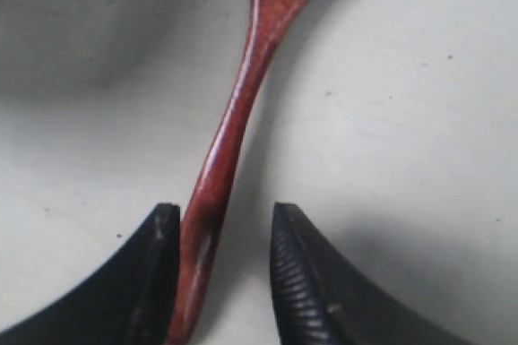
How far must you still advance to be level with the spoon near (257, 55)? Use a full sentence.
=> Depth-wise, along the approach, the spoon near (257, 55) lies in front of the fingers by 2.5 cm.
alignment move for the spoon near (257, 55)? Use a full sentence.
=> Before approaching the spoon near (257, 55), the arm must first move 0.9 cm right and 4.4 cm up.
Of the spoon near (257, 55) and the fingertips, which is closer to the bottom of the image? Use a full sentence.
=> The fingertips are nearer the bottom of the image than the spoon near (257, 55).
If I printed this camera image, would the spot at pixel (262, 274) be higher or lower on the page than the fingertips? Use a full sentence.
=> The spot at pixel (262, 274) is lower in the camera image.
